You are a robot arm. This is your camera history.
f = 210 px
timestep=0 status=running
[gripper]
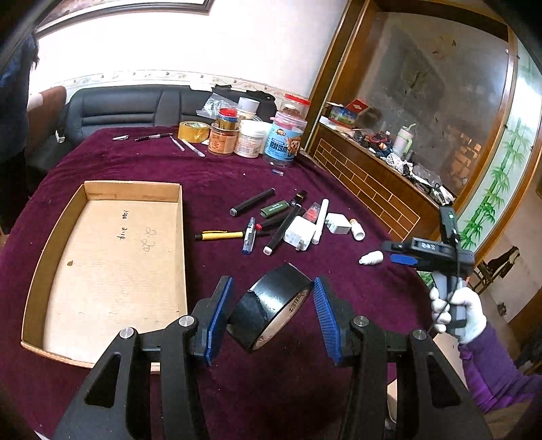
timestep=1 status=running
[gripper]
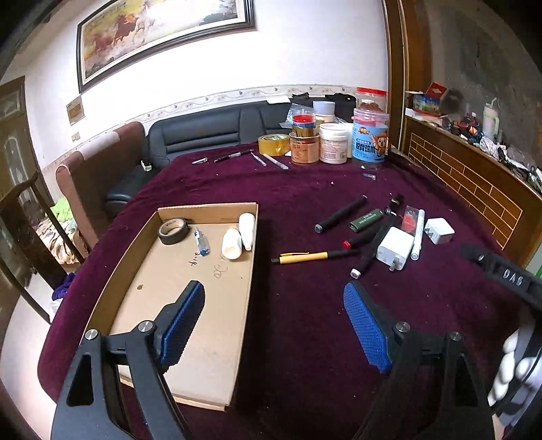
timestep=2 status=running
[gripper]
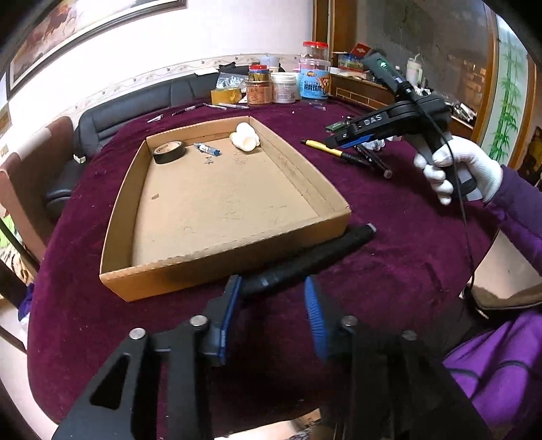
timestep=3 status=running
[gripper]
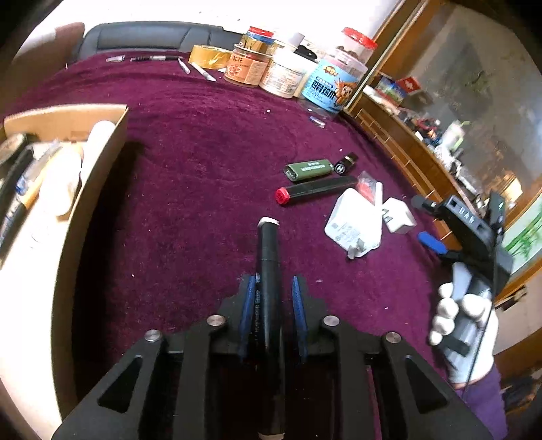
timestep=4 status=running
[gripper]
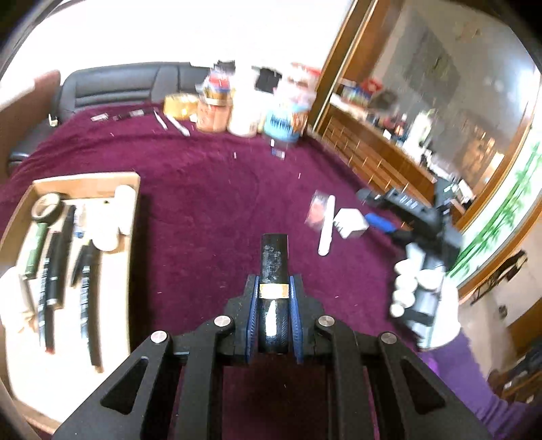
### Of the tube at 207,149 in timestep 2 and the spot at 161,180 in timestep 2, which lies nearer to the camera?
The spot at 161,180 in timestep 2.

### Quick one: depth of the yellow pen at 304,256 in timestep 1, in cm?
Roughly 29 centimetres.

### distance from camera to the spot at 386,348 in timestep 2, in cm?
About 6 centimetres.

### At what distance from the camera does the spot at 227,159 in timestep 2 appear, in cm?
Approximately 29 centimetres.

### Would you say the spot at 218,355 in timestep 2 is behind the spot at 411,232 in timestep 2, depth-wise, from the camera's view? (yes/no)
No

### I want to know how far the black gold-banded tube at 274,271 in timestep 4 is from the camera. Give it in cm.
Looks like 11 centimetres.

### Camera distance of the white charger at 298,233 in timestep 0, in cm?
36 centimetres or so.

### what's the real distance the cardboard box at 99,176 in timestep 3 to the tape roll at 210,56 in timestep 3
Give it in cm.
I'd say 44 centimetres.

